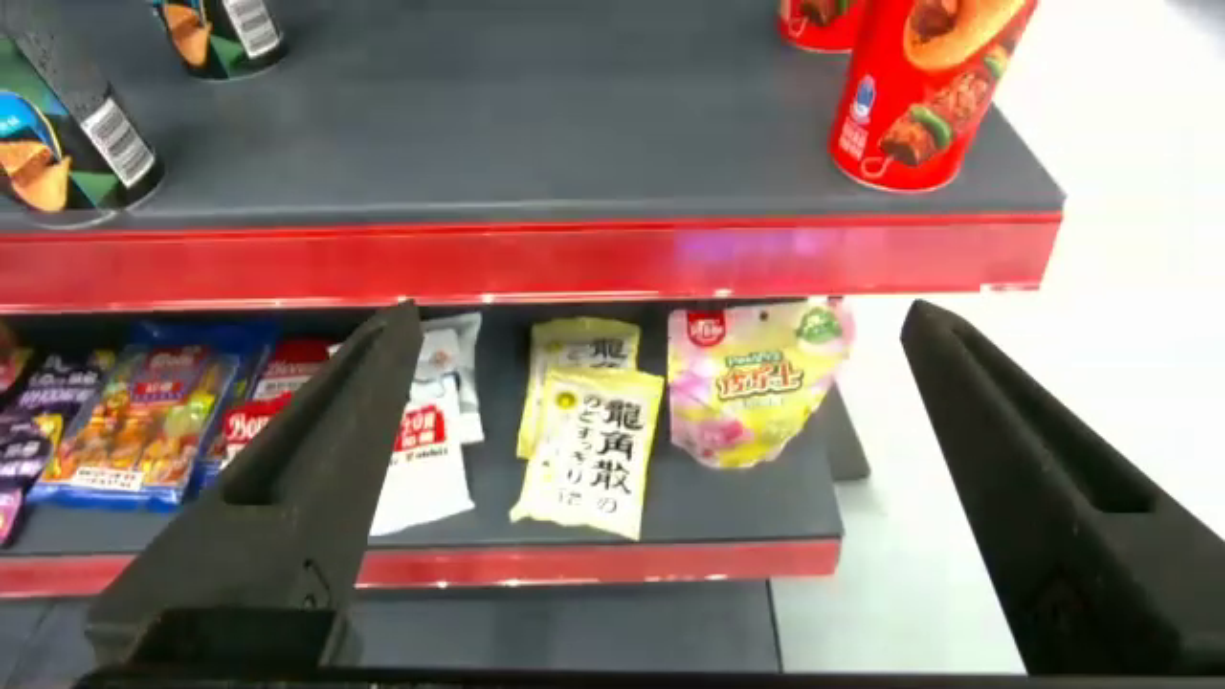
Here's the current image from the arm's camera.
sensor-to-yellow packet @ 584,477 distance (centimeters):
65.4
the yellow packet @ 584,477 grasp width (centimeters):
11.8
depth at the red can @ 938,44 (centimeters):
25.6
